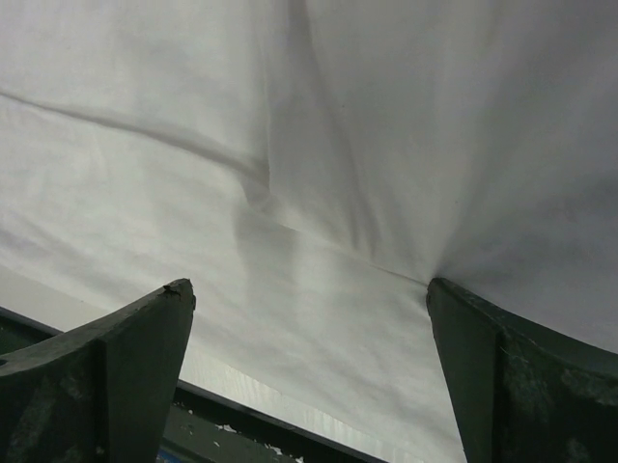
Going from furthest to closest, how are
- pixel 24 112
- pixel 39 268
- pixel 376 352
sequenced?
1. pixel 39 268
2. pixel 24 112
3. pixel 376 352

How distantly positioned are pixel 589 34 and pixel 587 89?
0.014m

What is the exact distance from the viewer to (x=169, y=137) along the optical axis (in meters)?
0.183

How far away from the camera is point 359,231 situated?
0.525 ft

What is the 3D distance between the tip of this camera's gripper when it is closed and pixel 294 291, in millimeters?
38

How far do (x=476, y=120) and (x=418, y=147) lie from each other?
0.064 ft

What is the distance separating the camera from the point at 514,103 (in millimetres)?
122

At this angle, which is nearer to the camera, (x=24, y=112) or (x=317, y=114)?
(x=317, y=114)

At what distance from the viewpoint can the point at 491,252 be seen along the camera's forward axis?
143 mm

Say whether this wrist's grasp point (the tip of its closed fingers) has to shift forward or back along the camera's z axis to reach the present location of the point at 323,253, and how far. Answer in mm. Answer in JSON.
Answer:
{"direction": "forward", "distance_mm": 22}

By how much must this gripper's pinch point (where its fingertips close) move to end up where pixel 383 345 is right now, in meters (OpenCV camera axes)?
(0.032, 0.029, 0.029)

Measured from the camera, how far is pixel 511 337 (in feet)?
0.293

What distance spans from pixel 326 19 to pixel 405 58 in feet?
0.094

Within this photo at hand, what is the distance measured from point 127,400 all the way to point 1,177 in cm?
22.5

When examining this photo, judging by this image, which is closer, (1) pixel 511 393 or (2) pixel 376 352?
(1) pixel 511 393

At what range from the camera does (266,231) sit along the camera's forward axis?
0.180 meters

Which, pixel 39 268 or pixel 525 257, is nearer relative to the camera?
pixel 525 257

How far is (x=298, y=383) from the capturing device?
8.24 inches

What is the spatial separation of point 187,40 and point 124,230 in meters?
0.108

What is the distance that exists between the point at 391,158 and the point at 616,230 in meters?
0.071

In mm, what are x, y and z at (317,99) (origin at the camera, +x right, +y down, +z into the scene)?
(3, -46, 147)

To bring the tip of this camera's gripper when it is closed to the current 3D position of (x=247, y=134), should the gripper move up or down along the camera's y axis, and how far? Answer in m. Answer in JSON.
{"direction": "up", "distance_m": 0.057}

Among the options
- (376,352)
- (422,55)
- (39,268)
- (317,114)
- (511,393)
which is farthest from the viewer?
(39,268)

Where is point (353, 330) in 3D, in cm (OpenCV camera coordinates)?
(1.9, 4.3, 18.1)

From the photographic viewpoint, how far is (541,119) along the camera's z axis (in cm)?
12.1

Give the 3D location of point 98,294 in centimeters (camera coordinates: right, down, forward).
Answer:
(-13.0, 3.9, 25.8)

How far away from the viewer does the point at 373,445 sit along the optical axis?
0.206 meters
